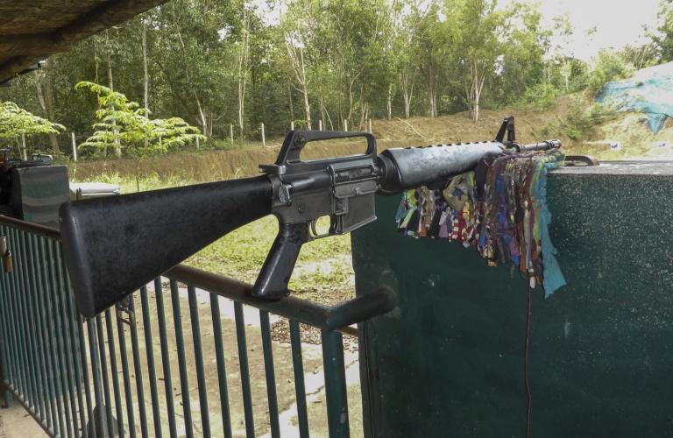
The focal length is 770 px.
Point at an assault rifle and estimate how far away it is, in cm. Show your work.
Pixel: (228, 205)
Edge pixels: (67, 261), (557, 142)
Span in pixels = sqrt((557 - 67)^2 + (261 - 142)^2) = 504 px
Physical span: about 76.0 cm
Depth = focal length * physical span / span in pixels = 770 * 76.0 / 504 = 116.1 cm
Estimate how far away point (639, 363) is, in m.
1.157
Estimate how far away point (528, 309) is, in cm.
119.0
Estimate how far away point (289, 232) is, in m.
1.182
